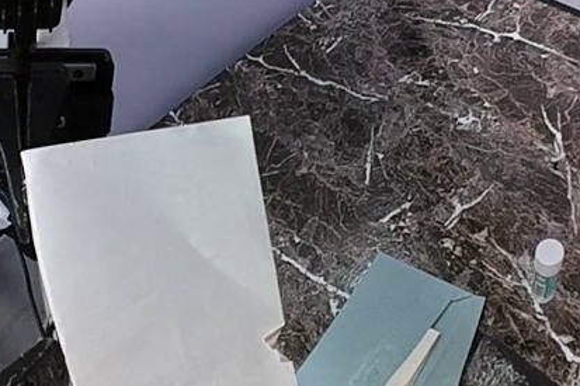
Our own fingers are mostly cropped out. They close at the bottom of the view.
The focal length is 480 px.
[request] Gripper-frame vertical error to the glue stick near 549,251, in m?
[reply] You'd move 0.136 m down.
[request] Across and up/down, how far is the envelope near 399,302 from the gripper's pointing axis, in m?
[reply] Shift 0.127 m right and 0.250 m down.
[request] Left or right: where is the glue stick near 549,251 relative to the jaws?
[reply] Going by the photo, right.
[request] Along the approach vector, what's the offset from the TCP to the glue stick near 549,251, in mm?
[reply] The glue stick near 549,251 is 185 mm ahead.
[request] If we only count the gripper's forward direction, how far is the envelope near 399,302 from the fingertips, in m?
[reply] Something like 0.255 m.
